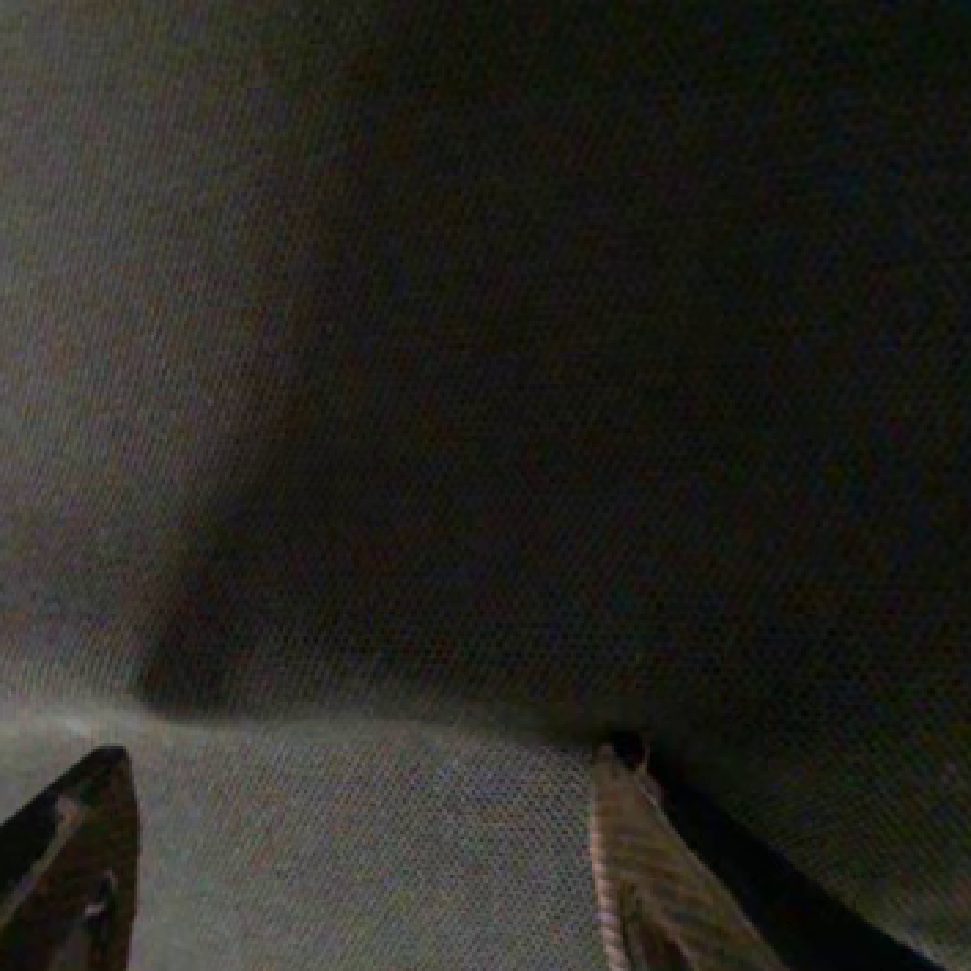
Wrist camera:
At what distance from the camera does the black fabric at pixel 316,357 appear? Answer: 9.1cm.
In the left-right direction, how far is the black fabric at pixel 316,357 from the fingers? Answer: Left 0.5cm.
